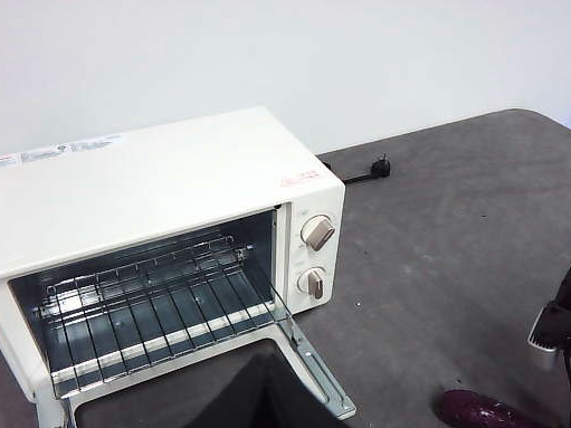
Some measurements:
(1) How far is the open oven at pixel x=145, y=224 from the end effector fingertips in metres? Leave out the unit.
Solution: 0.367
